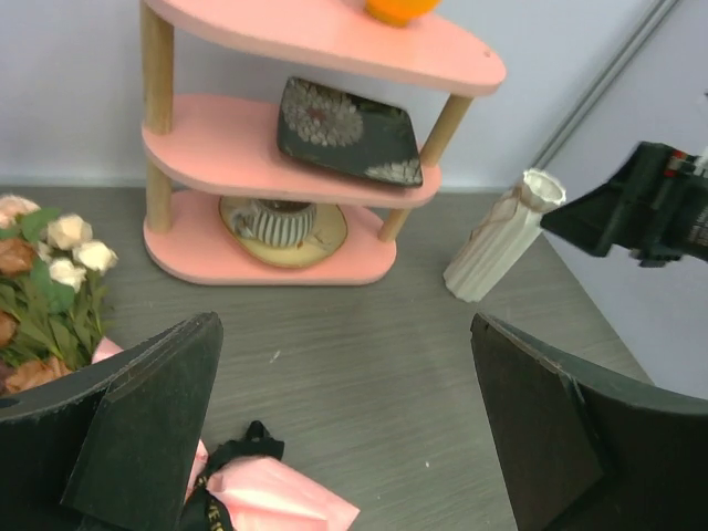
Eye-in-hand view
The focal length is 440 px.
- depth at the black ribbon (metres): 0.369
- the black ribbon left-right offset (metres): 0.125 to the left
